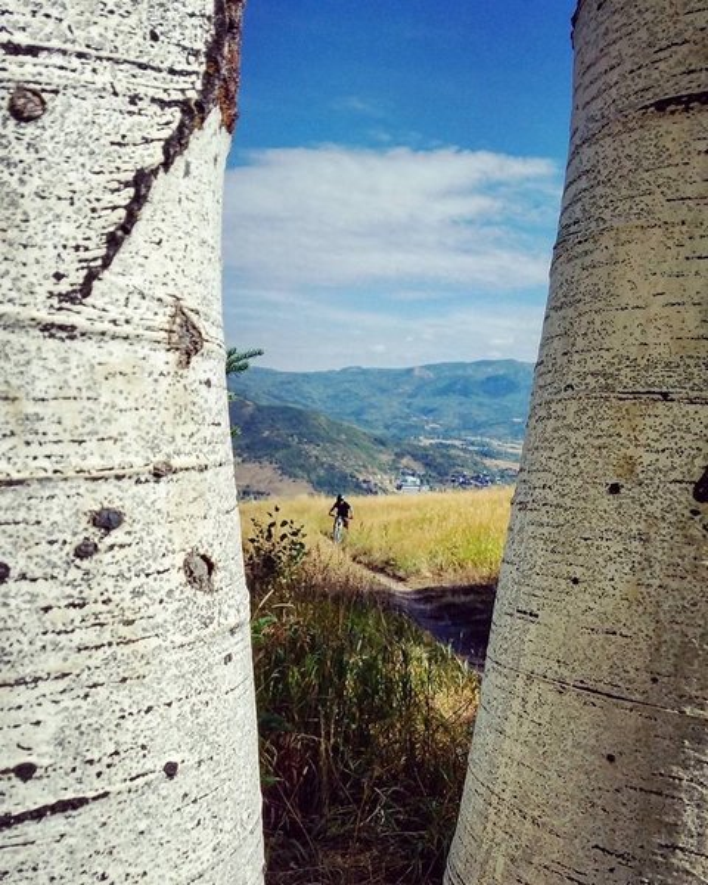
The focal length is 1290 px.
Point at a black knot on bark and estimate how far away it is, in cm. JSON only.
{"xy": [185, 337], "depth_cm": 118.2}
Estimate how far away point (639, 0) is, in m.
1.289
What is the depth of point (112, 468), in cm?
116.7
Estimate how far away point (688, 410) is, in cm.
126.4
